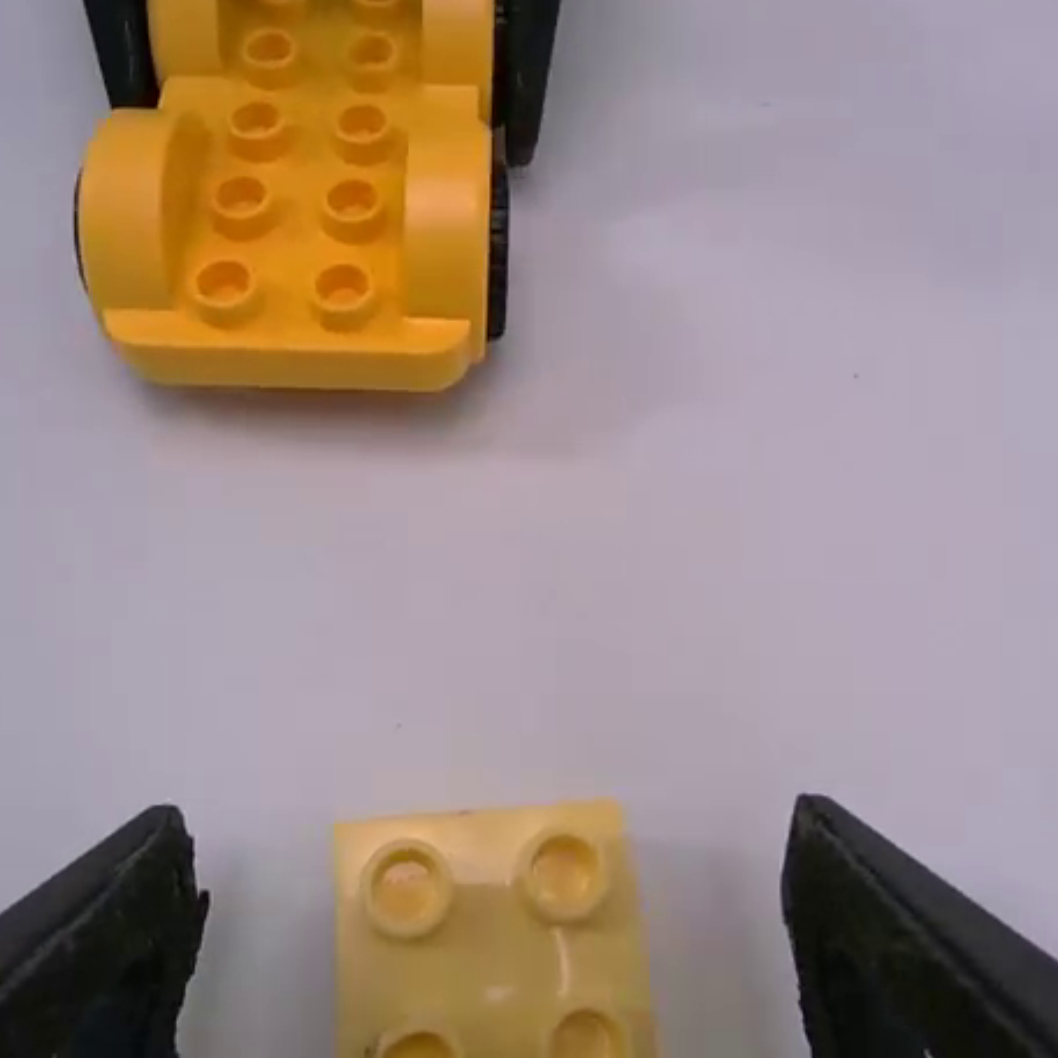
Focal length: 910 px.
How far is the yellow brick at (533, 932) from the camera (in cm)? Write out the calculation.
Actual size ≈ 3.2 cm
Edges: (335, 932), (643, 932)
Size in the image = 643 - 335 = 308 px
Depth = focal length · actual size / size in the image = 910 · 3.2 / 308 = 9.5 cm
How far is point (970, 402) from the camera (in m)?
0.157
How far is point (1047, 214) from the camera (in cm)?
17.9
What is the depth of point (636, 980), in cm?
9.2
